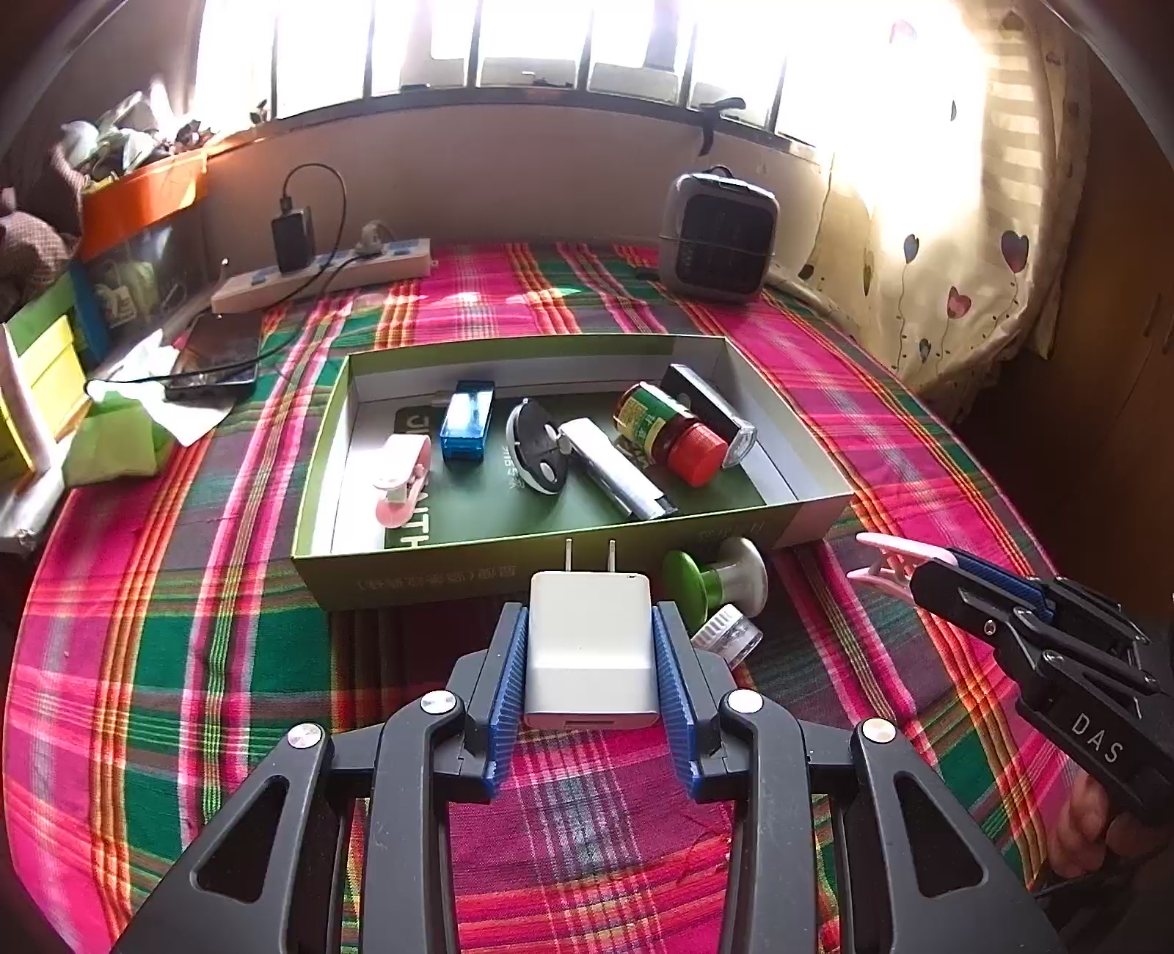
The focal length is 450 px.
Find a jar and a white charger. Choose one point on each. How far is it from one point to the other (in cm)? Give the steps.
Jar: pixel (670, 435), depth ≈ 21.5 cm
White charger: pixel (588, 643), depth ≈ 10.5 cm
Gap across the image ≈ 7.7 cm
Depth gap = 21.5 − 10.5 = 11.0 cm
Distance = √(gap across the image² + depth gap²) = √(7.7² + 11.0²) = 13.4 cm
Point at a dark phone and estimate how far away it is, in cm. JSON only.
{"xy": [218, 339], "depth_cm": 26.7}
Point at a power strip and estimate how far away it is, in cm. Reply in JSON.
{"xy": [405, 260], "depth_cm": 38.6}
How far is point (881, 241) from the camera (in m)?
0.46
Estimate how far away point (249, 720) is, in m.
0.12
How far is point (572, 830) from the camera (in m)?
0.12
